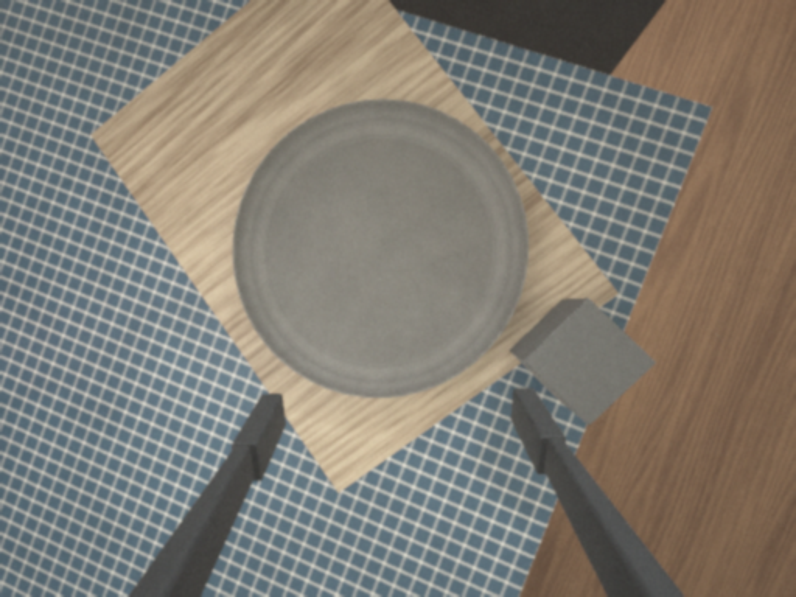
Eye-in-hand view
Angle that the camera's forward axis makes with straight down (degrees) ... 6°
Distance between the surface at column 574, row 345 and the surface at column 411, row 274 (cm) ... 13.0 cm
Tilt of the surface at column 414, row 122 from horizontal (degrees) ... 29°
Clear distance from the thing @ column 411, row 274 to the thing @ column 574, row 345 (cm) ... 1.6 cm
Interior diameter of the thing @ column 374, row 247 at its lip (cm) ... 22.7 cm
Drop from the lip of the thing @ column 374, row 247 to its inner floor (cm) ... 1.5 cm
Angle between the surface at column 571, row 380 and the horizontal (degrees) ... 0°
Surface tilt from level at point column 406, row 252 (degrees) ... 0°
